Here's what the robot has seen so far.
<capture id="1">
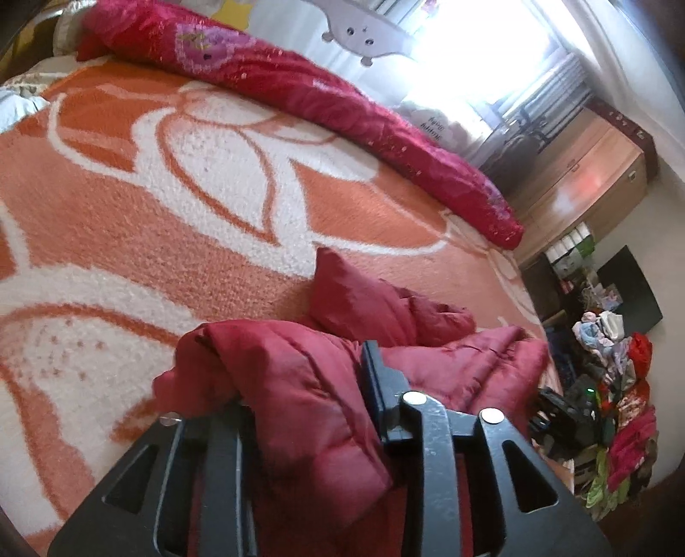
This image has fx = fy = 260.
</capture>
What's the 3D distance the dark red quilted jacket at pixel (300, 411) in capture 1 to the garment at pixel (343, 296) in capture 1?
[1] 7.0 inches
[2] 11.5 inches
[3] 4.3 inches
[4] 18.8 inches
[1]
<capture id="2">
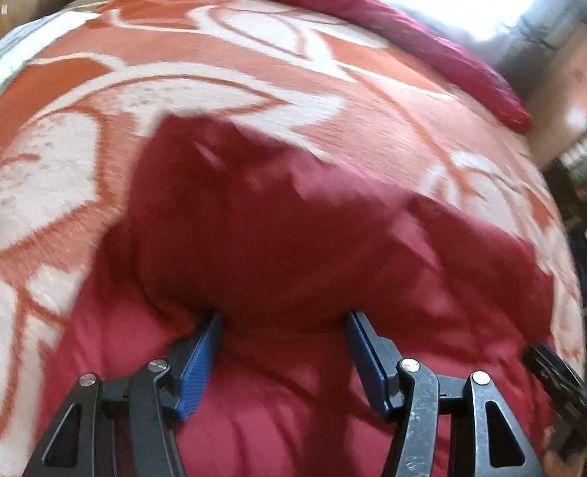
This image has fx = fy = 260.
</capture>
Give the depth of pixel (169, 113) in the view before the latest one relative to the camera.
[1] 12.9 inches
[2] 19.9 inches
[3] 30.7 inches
[1]
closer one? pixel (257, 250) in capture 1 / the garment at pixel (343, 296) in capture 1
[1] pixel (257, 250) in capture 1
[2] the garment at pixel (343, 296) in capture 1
[2]
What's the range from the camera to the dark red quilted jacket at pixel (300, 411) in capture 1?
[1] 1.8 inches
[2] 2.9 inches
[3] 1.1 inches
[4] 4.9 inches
[2]
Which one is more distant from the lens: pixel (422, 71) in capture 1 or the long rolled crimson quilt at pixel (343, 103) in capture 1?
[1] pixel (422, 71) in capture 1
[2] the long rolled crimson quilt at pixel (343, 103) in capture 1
[1]
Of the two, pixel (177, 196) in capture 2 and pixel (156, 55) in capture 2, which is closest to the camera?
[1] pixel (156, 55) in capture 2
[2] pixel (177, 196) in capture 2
[2]
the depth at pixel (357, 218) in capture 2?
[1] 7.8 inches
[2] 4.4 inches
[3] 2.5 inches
[2]
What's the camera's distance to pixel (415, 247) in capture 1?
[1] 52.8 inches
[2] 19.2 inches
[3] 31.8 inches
[2]
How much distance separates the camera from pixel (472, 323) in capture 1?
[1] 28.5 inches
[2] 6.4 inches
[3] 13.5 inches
[3]
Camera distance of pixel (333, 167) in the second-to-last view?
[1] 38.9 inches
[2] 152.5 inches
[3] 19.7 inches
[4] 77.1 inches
[3]
